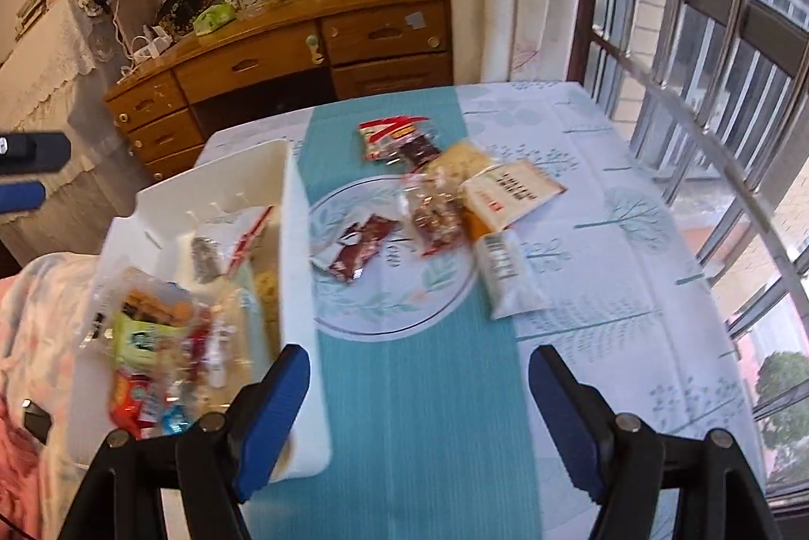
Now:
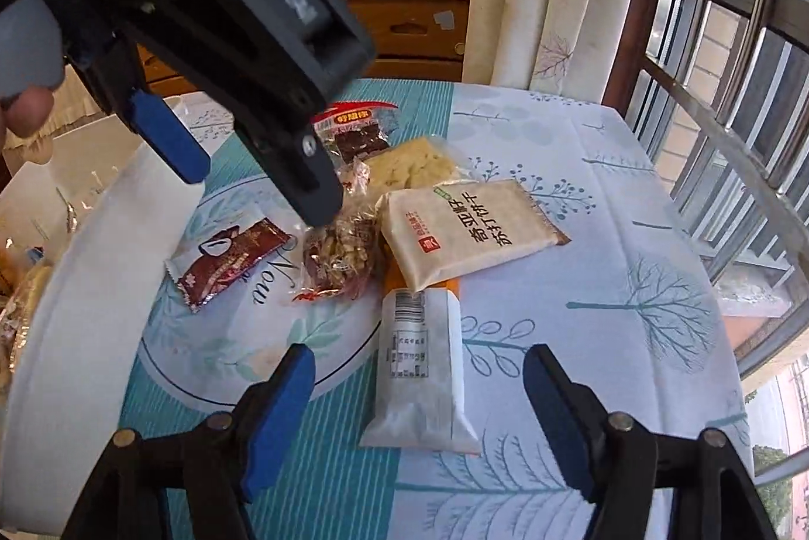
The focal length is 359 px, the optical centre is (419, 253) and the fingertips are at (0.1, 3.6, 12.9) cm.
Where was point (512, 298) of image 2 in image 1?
[544, 229]
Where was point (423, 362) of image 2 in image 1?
[512, 268]
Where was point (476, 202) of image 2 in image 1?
[510, 177]
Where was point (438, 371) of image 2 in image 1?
[521, 271]
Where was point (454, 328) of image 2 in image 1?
[520, 250]
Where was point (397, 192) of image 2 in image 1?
[468, 181]
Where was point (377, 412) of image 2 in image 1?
[495, 301]
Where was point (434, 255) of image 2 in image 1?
[501, 212]
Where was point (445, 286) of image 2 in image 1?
[509, 228]
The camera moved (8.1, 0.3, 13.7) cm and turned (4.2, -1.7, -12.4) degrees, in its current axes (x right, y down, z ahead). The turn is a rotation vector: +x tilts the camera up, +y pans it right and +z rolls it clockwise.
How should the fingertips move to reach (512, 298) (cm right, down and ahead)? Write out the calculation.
Match in image 1: (544, 229)
Lens distortion: too large to triangulate
Estimated depth ~ 20.8 cm
Right of the camera ~ 5.6 cm
Down from the camera ~ 2.7 cm
Offset = (right, down, depth) - fingertips = (5.6, 2.7, 20.8) - (0.1, 3.6, 12.9) = (5.5, -0.9, 7.9) cm
If I closed now, would that point be between the fingertips? no
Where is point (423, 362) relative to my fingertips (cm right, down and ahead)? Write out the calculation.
Match in image 1: (512, 268)
Lens distortion: small
Without the rotation = (512, 268) rotated by (-4.2, 1.7, 12.4) degrees = (516, 316)
Parallax in x = 516 - 423 = 93 px
Pixels from centre = 516 - 419 = 97 px
Depth = (focal length * move right - pixels from centre * move ahead) / parallax = (359 * 8.1 - 97 * 13.7) / 93 = (2907.9 - 1328.9) / 93 = 1579 / 93 = 17.0 cm
Right of the camera = (x - centre x) * depth / focal length = (423 - 419) * 17.0 / 359 = 0.2 cm
Down from the camera = (y - centre y) * depth / focal length = (362 - 253) * 17.0 / 359 = 5.2 cm
Offset = (right, down, depth) - fingertips = (0.2, 5.2, 17.0) - (0.1, 3.6, 12.9) = (0.1, 1.6, 4.1) cm
If I closed now, would that point be between the fingertips? no
